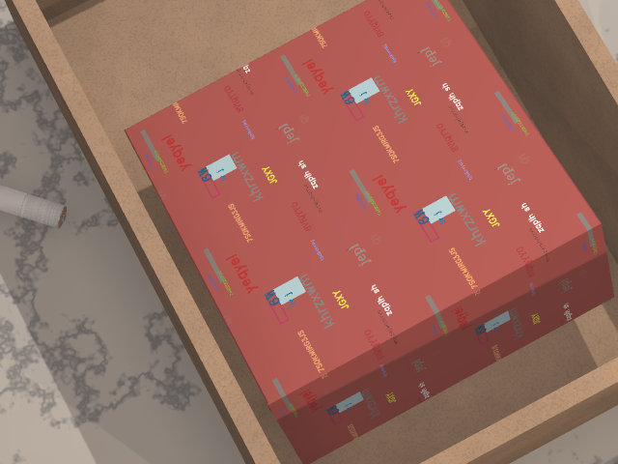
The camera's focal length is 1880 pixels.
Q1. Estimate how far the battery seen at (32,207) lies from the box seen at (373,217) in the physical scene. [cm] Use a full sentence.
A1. As the crow flies, the box seen at (373,217) to the battery seen at (32,207) is 23.3 centimeters.

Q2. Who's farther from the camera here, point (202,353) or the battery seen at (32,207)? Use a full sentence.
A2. Between point (202,353) and the battery seen at (32,207), the greater distance from the camera belongs to the battery seen at (32,207).

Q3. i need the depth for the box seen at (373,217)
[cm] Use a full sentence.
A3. The distance from the camera to the box seen at (373,217) is 99.1 centimeters.

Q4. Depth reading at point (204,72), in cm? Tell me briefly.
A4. The z-distance from the camera to point (204,72) is 114.7 centimeters.

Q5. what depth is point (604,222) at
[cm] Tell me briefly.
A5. Point (604,222) is at a depth of 109.9 centimeters.

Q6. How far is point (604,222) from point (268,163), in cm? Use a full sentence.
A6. The vector from point (604,222) to point (268,163) has a length of 21.2 centimeters.

